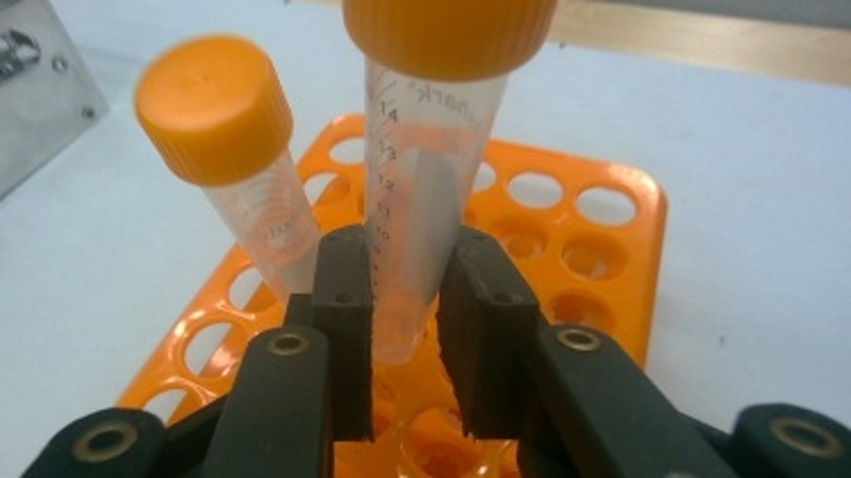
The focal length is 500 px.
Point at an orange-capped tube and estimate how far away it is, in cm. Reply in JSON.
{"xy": [210, 96], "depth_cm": 6.8}
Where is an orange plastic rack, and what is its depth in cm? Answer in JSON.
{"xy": [572, 210], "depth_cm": 15.5}
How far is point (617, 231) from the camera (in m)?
0.148
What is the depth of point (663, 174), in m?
0.226
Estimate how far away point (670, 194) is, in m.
0.218
